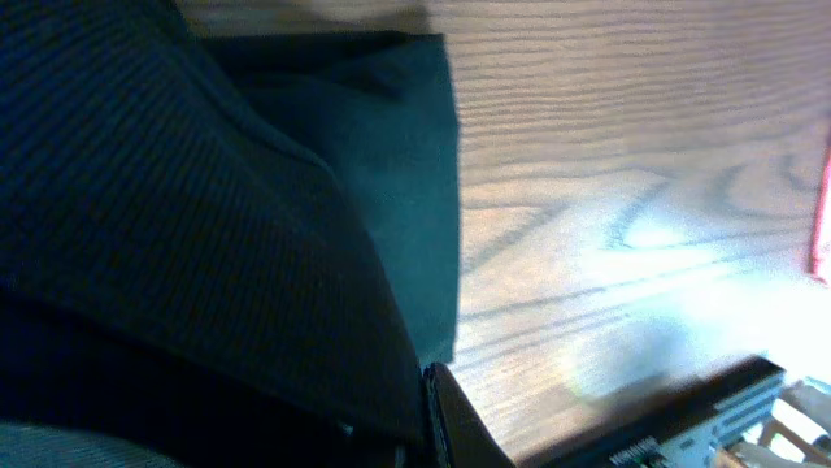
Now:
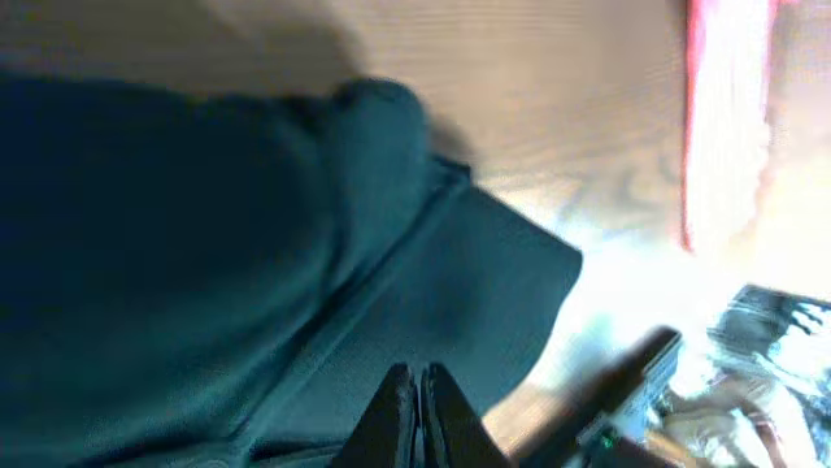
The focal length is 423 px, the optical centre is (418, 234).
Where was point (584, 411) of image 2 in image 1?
[627, 432]
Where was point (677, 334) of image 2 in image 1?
[778, 373]
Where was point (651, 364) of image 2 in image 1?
[729, 399]
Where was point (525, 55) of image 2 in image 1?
[596, 26]
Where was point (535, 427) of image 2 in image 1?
[565, 433]
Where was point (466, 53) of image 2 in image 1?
[516, 22]
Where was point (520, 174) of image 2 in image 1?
[574, 163]
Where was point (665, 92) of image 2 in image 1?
[809, 77]
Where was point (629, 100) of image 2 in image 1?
[746, 85]
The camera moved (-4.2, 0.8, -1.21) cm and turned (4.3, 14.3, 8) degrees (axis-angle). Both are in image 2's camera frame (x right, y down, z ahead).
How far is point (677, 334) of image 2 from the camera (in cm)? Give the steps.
Same point in image 1: (778, 373)
Lens distortion: small
Corrected for the turn = (778, 373) rotated by (-4.3, -14.3, -8) degrees = (645, 346)
Disparity in x = 645 − 677 = -32 px
Pixels from centre = 645 − 418 = 227 px
Depth = (focal length × move right − pixels from centre × move ahead) / disparity = (423 × (-4.2) − 227 × (-1.21)) / (-32) = (-1776.6 − (-274.67)) / (-32) = -1501.93 / (-32) = 46.9 cm
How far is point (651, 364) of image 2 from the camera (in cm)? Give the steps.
Same point in image 1: (729, 399)
Lens distortion: small
Corrected for the turn = (729, 399) rotated by (-4.3, -14.3, -8) degrees = (614, 377)
Disparity in x = 614 − 651 = -37 px
Pixels from centre = 614 − 418 = 196 px
Depth = (focal length × move right − pixels from centre × move ahead) / disparity = (423 × (-4.2) − 196 × (-1.21)) / (-37) = (-1776.6 − (-237.16)) / (-37) = -1539.44 / (-37) = 41.6 cm
